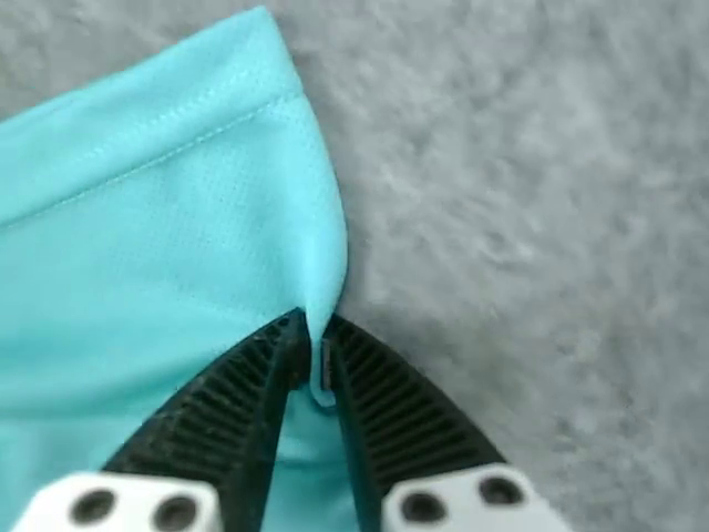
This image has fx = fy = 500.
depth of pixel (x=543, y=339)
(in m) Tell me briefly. The depth of pixel (x=543, y=339) is 0.131 meters.
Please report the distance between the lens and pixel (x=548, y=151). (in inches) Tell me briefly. Pixel (x=548, y=151) sits 4.7 inches from the camera.
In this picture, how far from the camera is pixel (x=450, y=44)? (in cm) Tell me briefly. The range from the camera to pixel (x=450, y=44) is 11.9 centimeters.
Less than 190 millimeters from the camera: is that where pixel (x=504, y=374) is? Yes
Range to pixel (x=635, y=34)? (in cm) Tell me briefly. From where the picture was taken, pixel (x=635, y=34) is about 11.2 centimeters away.
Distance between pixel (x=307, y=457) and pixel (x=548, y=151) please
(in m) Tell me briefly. The segment joining pixel (x=307, y=457) and pixel (x=548, y=151) has a length of 0.100 meters.
